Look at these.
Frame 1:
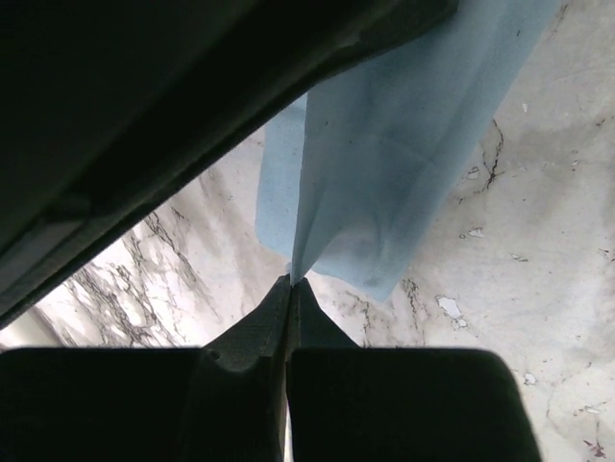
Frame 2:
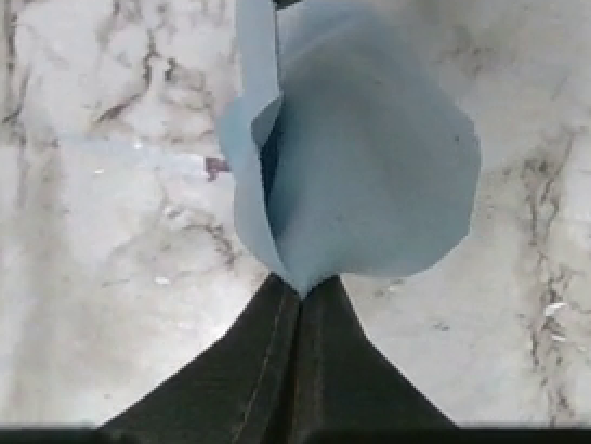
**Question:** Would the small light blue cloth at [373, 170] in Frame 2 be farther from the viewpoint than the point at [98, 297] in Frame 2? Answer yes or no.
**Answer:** no

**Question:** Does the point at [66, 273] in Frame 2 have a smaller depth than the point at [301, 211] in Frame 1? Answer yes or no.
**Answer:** no

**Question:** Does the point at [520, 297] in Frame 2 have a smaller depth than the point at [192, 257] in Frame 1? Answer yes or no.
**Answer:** no

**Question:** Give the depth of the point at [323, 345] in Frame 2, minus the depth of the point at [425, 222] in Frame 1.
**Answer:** -3.6 cm

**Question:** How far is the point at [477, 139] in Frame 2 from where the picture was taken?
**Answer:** around 25.1 cm

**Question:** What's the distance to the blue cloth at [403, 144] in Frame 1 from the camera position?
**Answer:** around 12.3 cm

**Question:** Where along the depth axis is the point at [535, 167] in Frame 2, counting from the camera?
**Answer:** around 25.4 cm

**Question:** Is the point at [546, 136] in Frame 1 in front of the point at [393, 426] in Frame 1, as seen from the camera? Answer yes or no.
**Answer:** no

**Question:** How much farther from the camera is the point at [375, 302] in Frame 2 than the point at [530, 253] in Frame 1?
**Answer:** 12.9 cm

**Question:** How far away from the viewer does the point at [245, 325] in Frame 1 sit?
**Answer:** around 9.2 cm

